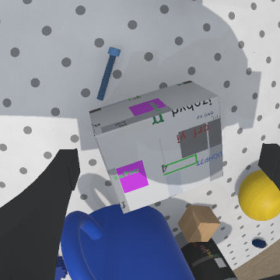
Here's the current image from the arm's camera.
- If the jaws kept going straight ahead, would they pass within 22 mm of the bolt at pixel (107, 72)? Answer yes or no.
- no
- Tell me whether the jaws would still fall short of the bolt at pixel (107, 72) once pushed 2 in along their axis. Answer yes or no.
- no
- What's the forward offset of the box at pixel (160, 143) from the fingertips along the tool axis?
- about 0.8 cm
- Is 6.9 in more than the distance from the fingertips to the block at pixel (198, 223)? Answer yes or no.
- yes
